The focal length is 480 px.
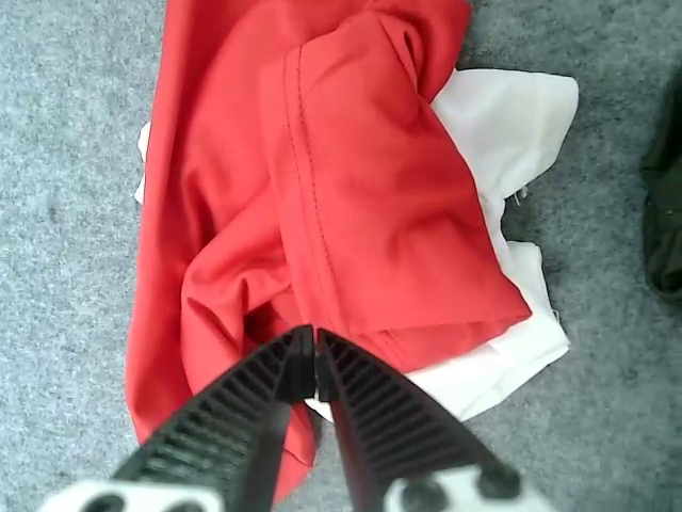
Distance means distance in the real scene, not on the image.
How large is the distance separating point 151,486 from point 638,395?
0.241 meters

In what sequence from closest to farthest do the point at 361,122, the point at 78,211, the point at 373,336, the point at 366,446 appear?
the point at 366,446, the point at 361,122, the point at 373,336, the point at 78,211

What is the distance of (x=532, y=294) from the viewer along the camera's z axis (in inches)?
7.71

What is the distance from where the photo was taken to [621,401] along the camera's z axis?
0.782 feet

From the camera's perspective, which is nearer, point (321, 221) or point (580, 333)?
point (321, 221)

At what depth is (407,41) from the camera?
0.543 feet

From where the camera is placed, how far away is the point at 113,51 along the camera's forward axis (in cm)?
24.4

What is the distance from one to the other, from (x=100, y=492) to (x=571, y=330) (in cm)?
22.1

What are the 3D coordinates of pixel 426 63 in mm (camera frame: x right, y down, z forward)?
(32, -71, 177)

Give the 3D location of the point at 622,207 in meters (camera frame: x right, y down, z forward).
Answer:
(0.131, -0.023, 0.224)

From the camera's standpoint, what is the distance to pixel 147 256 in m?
0.182

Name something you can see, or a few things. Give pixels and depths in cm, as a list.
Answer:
- red shirt [352, 192]: 17.1 cm
- white shirt [512, 118]: 19.7 cm

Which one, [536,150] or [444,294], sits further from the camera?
[536,150]

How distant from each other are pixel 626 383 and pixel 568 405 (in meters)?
0.029

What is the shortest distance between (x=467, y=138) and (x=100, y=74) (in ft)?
0.616

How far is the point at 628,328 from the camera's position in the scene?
232mm

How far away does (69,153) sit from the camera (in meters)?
0.257

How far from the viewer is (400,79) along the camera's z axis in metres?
0.163
